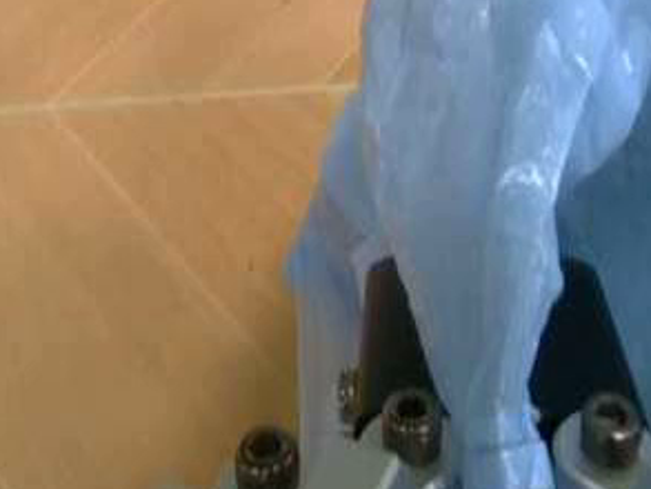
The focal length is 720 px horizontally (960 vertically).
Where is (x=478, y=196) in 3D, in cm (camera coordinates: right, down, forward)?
(2.0, -0.5, 9.0)

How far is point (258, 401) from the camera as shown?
427 millimetres

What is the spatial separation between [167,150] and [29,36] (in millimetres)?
140

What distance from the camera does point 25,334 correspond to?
45.9 cm

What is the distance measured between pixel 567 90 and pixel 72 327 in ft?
1.362

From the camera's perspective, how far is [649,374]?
231 mm

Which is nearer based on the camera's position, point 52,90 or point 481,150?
point 481,150

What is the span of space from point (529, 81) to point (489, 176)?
0.011m

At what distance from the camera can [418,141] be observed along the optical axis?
9.7 cm

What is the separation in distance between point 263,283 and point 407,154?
36.5cm

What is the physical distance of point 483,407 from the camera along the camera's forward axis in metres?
0.092

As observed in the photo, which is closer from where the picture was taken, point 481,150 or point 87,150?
point 481,150

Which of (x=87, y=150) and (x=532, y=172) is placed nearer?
(x=532, y=172)

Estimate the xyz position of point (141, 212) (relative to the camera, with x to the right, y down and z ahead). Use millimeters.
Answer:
(-119, -16, 488)

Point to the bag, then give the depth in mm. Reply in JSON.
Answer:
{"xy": [505, 145], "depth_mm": 89}

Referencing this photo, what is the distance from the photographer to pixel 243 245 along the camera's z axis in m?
0.471

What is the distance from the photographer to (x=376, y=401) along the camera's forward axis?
10.2 cm

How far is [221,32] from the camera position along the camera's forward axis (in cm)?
54.8
